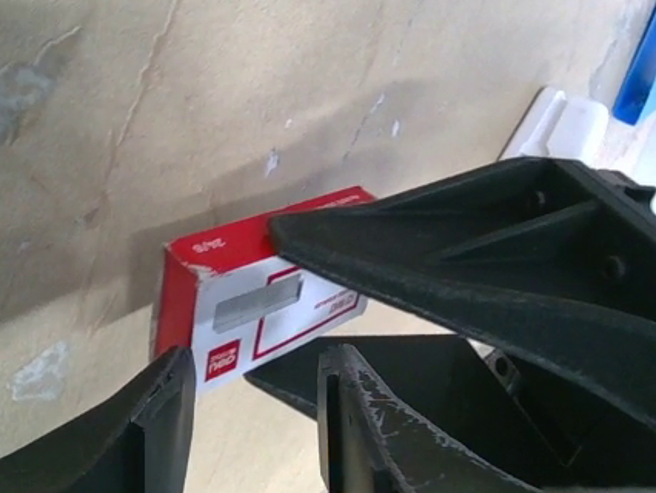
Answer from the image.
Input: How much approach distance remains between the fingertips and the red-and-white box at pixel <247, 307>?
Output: 1.4 centimetres.
